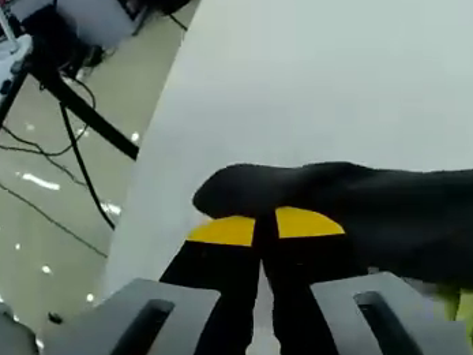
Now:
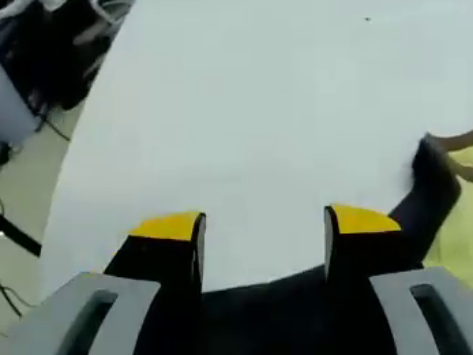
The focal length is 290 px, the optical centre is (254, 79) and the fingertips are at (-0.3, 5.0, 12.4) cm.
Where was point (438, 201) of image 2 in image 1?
out of view
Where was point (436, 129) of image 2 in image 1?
out of view
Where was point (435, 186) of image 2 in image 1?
out of view
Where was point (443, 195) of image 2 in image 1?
out of view
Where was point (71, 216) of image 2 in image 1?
[175, 119]
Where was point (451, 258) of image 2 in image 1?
out of view
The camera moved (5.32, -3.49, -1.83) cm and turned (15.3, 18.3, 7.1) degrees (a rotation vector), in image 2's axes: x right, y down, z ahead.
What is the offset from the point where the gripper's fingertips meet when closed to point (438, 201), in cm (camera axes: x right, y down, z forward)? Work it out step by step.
Match in image 1: out of view, so can't triangulate
Depth by eye ≈ 17.5 cm
Right of the camera ≈ 14.1 cm
Down from the camera ≈ 9.3 cm
From the fingertips = (right, down, depth) − fingertips = (14.1, 9.3, 17.5) − (-0.3, 5.0, 12.4) = (14.4, 4.3, 5.1) cm
Between the fingers? no
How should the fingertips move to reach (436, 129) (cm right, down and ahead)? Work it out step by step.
Match in image 1: out of view, so can't triangulate
Depth by eye ≈ 25.5 cm
Right of the camera ≈ 19.0 cm
Down from the camera ≈ 5.1 cm
From the fingertips = (right, down, depth) − fingertips = (19.0, 5.1, 25.5) − (-0.3, 5.0, 12.4) = (19.3, 0.1, 13.1) cm
Between the fingers? no
